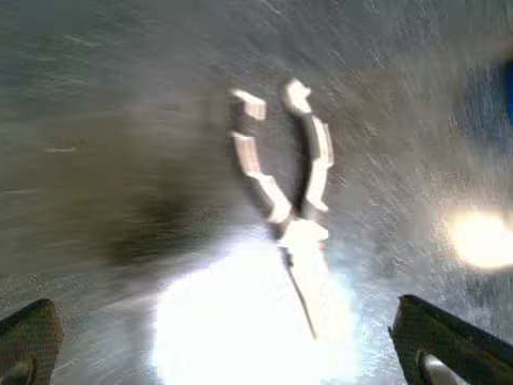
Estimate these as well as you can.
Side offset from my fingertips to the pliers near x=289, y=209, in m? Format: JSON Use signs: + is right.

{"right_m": 0.038}

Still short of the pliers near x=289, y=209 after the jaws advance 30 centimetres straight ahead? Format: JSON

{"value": false}

